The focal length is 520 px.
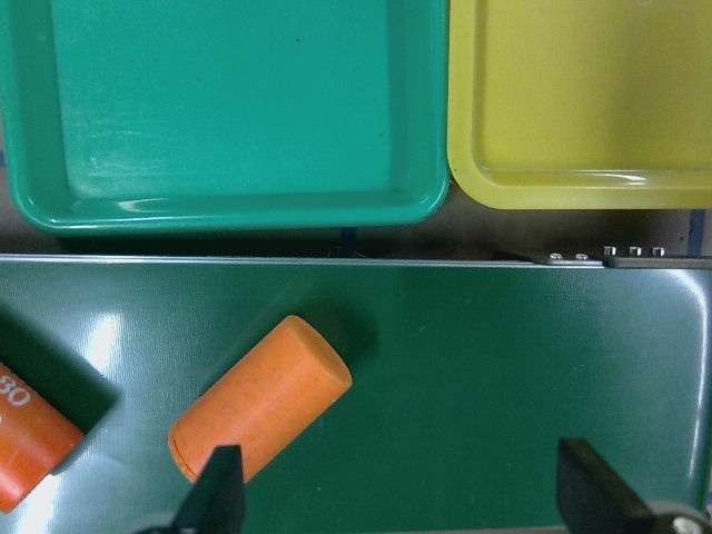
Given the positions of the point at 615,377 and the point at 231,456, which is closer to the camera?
the point at 231,456

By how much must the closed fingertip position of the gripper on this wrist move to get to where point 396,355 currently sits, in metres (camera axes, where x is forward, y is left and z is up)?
(0.110, -0.008, 0.012)

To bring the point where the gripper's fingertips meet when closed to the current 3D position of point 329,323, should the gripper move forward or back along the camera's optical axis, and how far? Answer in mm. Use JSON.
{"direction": "forward", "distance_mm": 105}

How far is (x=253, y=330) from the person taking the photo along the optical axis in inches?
10.32

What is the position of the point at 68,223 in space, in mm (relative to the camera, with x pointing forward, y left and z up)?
(291, 163, 25)

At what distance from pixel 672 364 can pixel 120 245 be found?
32.8cm

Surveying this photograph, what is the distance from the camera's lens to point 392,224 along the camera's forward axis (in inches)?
12.06

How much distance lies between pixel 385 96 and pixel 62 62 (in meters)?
0.19

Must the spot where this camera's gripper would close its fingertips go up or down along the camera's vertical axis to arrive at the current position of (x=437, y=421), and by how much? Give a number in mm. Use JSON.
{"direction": "down", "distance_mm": 25}

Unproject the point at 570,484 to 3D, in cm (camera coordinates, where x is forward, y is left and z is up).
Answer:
(13.5, -5.6, -5.7)

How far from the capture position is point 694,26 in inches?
12.91

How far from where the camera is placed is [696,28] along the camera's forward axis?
328 millimetres

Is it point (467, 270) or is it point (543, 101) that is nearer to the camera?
point (467, 270)

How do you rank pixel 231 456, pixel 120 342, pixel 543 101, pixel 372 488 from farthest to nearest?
pixel 543 101, pixel 372 488, pixel 120 342, pixel 231 456

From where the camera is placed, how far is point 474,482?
0.28 m

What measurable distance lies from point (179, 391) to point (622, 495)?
0.695ft

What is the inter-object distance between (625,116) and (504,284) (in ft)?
0.51

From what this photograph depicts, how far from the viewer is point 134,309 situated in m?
0.26

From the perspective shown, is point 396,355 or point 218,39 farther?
point 218,39

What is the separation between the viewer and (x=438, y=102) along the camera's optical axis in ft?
0.98

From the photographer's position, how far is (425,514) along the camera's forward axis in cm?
28.2

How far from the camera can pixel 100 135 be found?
1.011 ft

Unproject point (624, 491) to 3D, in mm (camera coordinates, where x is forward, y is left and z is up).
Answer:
(114, -59, -50)

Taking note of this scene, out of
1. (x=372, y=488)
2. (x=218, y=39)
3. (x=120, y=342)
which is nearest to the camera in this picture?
(x=120, y=342)

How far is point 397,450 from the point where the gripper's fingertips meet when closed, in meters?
0.12

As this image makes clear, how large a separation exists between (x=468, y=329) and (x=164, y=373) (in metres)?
0.16

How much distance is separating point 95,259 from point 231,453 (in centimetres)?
15.8
